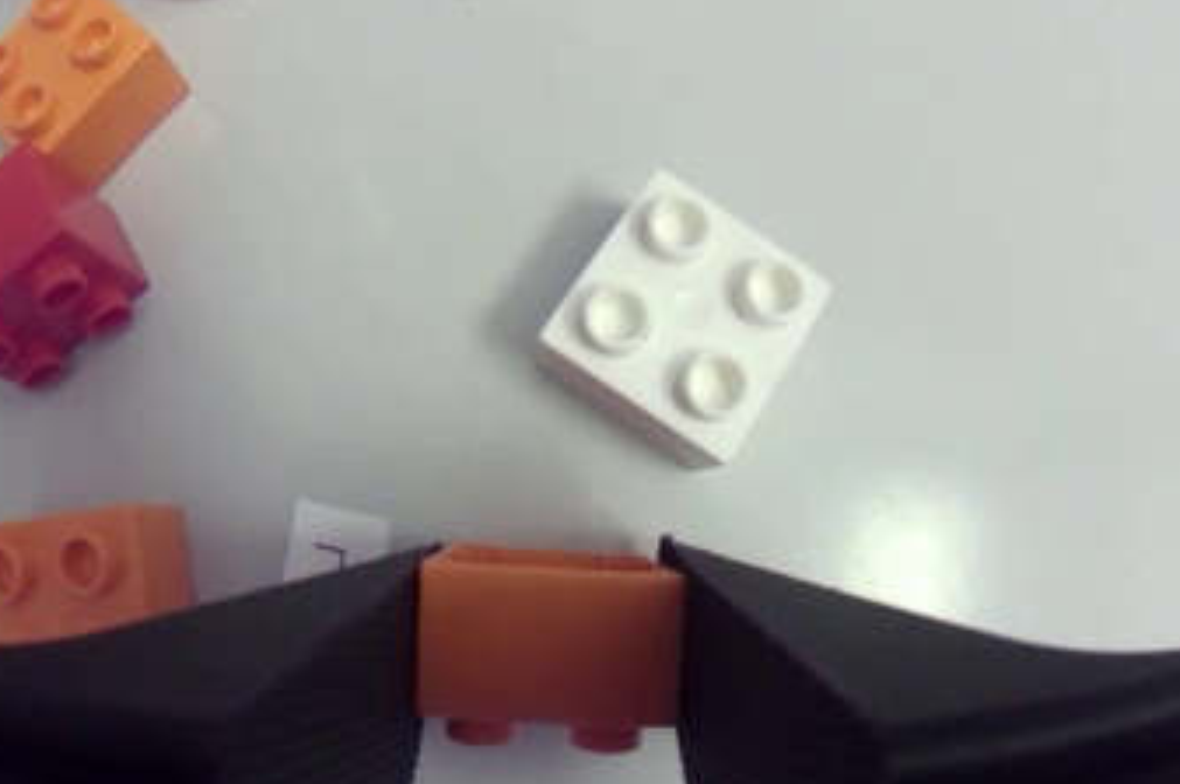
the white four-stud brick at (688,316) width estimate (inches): 1.2
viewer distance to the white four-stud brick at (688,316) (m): 0.110
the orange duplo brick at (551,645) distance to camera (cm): 8.5
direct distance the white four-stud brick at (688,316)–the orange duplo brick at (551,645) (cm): 4.9
